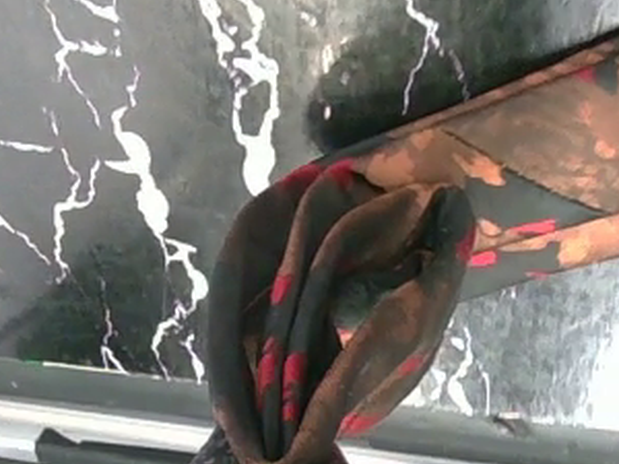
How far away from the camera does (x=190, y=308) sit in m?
0.234

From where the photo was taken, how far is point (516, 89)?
0.550 ft

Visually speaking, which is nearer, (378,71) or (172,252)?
(378,71)

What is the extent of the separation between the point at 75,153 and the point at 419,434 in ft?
0.425

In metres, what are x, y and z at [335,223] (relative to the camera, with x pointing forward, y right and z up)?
(0.153, 0.005, 0.001)

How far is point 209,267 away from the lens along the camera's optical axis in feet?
0.733

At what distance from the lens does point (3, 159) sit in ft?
0.728

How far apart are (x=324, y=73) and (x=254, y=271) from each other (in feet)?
0.184

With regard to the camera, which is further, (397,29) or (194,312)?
(194,312)

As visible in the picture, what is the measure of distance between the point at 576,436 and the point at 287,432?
13.9 cm

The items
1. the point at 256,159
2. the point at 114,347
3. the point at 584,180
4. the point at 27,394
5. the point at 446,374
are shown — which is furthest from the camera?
the point at 27,394

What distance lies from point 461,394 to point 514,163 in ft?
0.260

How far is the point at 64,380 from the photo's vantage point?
27.3 centimetres

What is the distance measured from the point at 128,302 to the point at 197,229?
0.127 ft

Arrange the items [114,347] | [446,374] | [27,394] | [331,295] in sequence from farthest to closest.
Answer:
[27,394] → [114,347] → [446,374] → [331,295]

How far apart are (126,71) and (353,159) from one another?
0.063 metres

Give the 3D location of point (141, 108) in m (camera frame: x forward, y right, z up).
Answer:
(0.201, -0.041, 0.030)

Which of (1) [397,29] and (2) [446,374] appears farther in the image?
(2) [446,374]

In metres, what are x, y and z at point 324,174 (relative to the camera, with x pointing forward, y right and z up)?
(0.164, 0.003, 0.011)

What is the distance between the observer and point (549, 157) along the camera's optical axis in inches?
6.67

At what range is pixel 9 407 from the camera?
298 mm

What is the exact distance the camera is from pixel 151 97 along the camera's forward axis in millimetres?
199

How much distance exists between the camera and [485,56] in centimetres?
17.2
